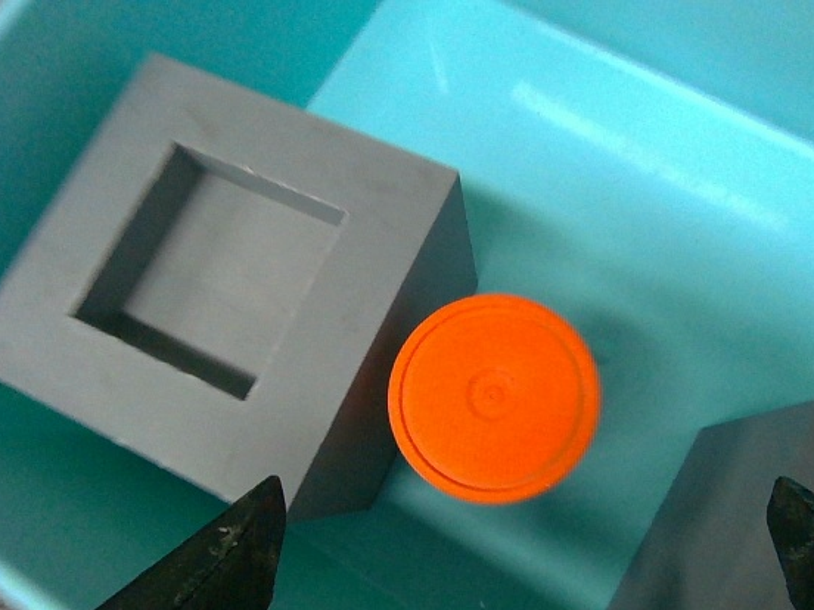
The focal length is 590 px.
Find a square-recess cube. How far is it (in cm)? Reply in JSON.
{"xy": [216, 295], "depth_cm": 14.2}
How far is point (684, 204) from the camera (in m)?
0.210
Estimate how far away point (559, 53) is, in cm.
22.6
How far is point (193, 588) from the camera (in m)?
0.072
